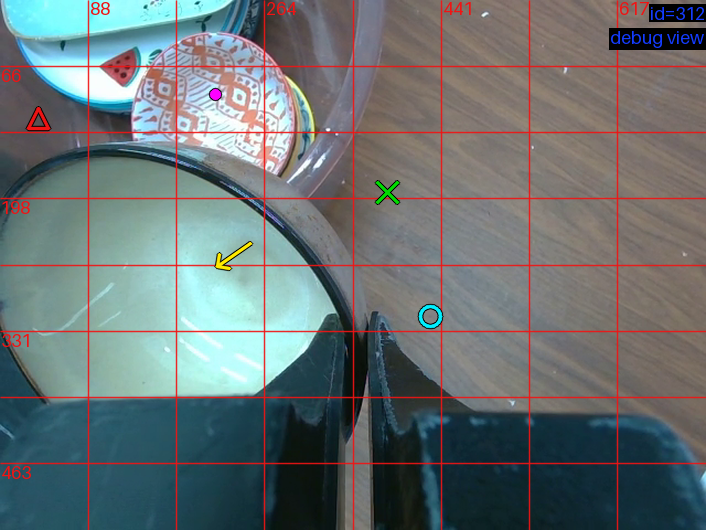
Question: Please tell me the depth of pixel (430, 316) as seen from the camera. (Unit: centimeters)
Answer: I'd estimate 36.3 centimetres.

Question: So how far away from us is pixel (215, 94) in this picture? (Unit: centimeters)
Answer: 32.8 centimetres, roughly.

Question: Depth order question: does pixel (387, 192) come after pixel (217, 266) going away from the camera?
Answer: yes

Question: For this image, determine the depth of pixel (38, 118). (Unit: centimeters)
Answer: Close to 40.8 centimetres.

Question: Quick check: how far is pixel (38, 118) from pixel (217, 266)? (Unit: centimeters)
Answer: Straight line: 37.5 centimetres.

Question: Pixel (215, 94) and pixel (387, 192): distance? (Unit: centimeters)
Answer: Somewhere around 15.6 centimetres.

